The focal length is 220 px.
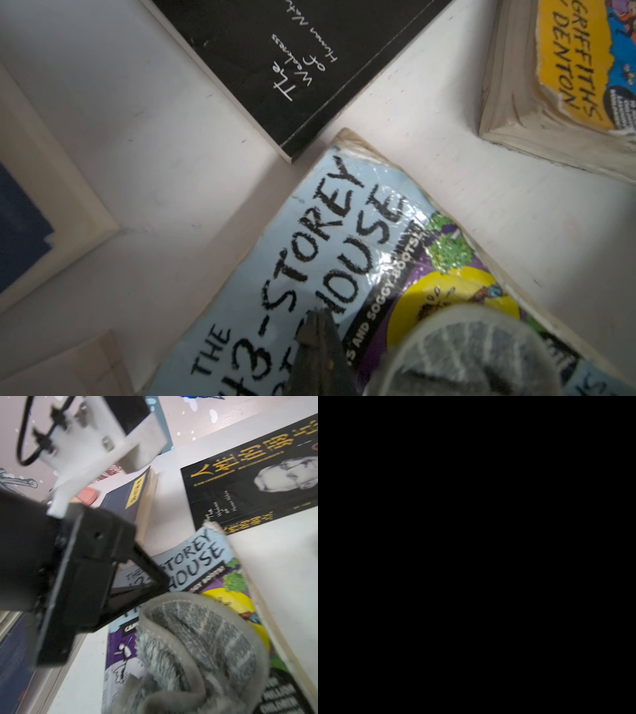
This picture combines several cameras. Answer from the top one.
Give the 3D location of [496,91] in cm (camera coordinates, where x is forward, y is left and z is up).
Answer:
(11.4, -9.1, 5.0)

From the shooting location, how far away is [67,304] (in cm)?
8.7

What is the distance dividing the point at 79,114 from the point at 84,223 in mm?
42

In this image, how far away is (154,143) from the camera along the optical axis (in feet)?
0.31

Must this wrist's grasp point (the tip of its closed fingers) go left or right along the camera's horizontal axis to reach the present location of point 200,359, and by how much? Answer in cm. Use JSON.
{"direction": "left", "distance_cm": 4.3}

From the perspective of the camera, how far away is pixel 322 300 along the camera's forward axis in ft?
0.27

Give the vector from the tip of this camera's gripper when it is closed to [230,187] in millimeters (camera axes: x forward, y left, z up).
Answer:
(4, 39, 53)

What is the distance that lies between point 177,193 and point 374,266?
86 mm

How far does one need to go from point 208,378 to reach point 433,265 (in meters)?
0.09

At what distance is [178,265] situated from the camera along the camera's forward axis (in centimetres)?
9.4

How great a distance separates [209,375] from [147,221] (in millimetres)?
61

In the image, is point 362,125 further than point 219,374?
Yes

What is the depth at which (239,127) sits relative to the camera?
4.01 inches

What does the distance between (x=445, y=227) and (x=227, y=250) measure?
0.298 ft

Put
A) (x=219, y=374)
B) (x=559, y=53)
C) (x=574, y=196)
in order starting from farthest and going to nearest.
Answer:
(x=574, y=196), (x=559, y=53), (x=219, y=374)

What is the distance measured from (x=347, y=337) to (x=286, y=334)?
22 mm

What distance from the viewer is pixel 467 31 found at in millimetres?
119

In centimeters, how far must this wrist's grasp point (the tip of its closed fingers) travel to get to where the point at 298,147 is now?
7.0

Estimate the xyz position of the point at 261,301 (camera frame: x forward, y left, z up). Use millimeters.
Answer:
(83, 21, -38)

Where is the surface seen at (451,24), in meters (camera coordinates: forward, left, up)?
(0.118, -0.071, 0.085)

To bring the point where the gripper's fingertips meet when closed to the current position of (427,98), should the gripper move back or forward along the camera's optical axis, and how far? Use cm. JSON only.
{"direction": "forward", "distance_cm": 1.9}

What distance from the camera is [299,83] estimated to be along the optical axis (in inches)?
4.04

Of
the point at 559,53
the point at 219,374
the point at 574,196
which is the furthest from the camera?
the point at 574,196

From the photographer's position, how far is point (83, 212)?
89mm

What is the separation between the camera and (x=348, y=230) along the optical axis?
0.284 ft

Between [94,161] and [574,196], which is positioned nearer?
[94,161]
